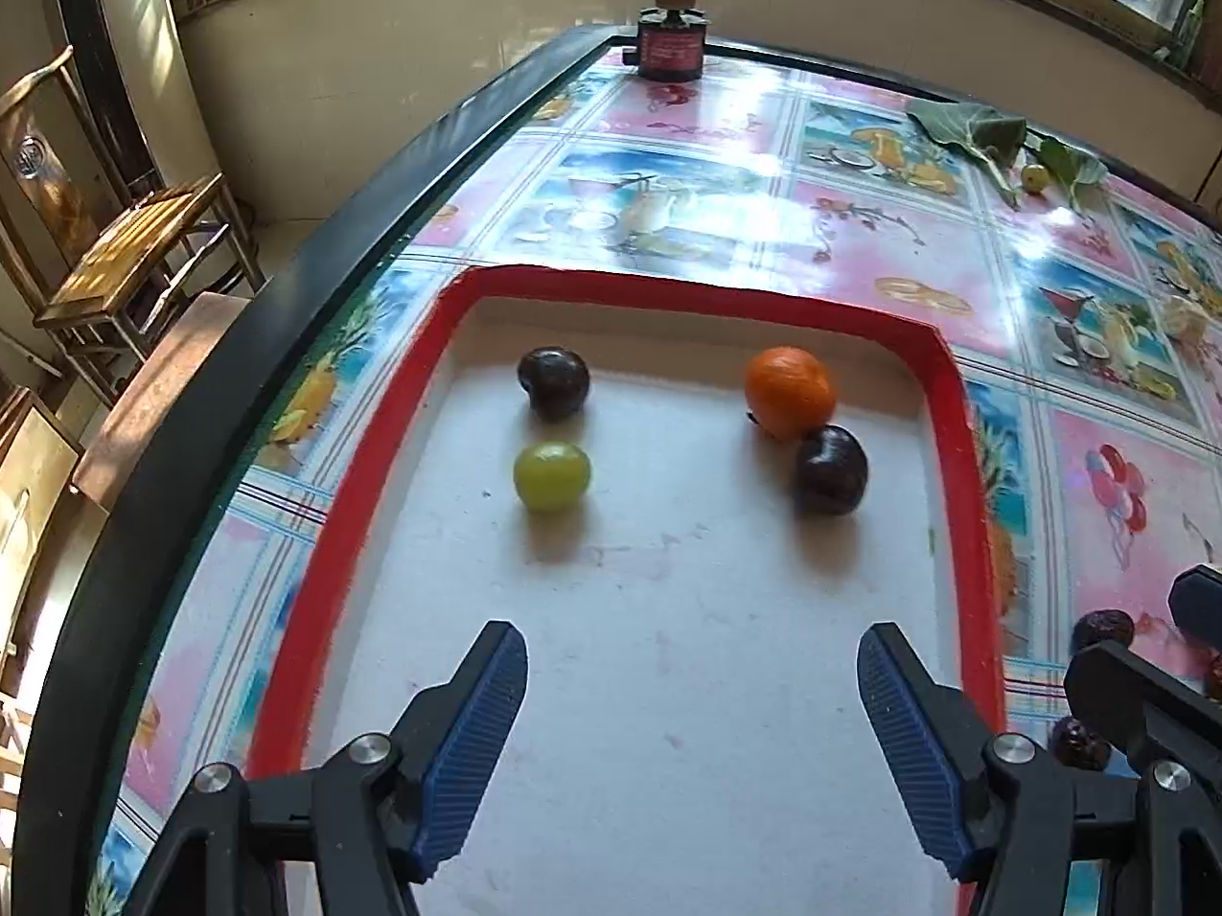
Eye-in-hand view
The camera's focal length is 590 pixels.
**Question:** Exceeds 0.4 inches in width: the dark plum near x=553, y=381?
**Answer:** Yes

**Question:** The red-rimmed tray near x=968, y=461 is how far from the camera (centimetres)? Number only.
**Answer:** 19.4

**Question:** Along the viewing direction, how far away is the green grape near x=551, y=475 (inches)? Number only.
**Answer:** 7.0

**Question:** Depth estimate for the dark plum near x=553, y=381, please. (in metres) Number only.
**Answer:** 0.198

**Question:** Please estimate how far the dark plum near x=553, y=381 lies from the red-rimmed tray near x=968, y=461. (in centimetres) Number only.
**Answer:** 14.8

